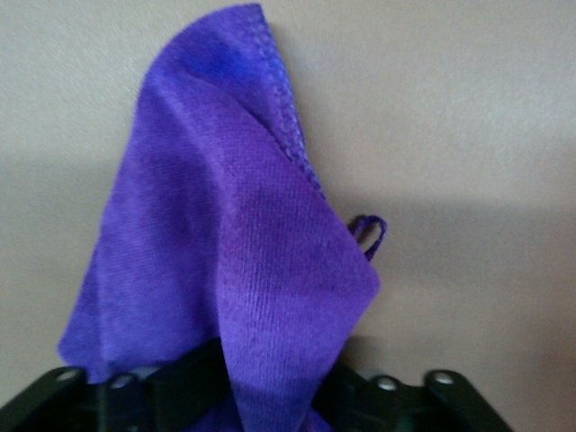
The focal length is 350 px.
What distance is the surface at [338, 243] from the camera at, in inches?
4.1 in
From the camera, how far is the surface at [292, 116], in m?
0.111 m
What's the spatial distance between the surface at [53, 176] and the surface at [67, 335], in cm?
6.0 cm
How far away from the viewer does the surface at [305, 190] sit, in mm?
103 mm
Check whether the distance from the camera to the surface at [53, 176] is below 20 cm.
yep
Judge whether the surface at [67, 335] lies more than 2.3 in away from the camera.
yep
